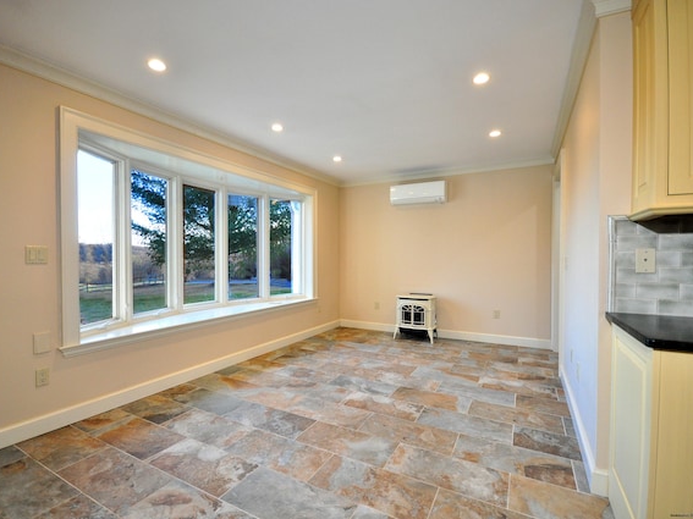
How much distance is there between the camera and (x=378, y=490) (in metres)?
1.68

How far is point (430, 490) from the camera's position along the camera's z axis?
5.55ft

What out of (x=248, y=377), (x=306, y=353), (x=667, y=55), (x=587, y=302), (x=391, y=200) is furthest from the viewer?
(x=391, y=200)

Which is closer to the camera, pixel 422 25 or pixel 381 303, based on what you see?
pixel 422 25

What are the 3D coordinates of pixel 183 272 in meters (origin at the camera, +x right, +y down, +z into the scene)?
(-1.82, 0.15, 3.62)

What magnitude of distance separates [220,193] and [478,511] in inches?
151

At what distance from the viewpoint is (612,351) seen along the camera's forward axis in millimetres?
1628

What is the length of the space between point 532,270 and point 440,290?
121 cm

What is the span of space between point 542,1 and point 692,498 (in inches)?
85.7

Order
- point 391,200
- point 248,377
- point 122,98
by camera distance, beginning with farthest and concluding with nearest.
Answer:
point 391,200
point 248,377
point 122,98

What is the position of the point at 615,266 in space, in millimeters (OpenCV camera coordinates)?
(1317, 36, 1670)

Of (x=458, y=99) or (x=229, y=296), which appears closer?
(x=458, y=99)

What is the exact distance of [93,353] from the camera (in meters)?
2.41

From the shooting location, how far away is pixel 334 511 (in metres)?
1.53

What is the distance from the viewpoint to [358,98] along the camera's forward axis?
8.79ft

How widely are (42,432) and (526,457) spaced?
3.08m

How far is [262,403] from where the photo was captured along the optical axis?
267 cm

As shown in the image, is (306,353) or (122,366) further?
(306,353)

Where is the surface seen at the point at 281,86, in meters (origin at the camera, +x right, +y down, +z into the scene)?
(-0.49, -1.31, 2.47)

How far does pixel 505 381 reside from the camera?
3.19 m

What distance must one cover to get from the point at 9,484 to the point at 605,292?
321 cm

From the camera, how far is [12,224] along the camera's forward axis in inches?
79.1

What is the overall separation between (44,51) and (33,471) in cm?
250
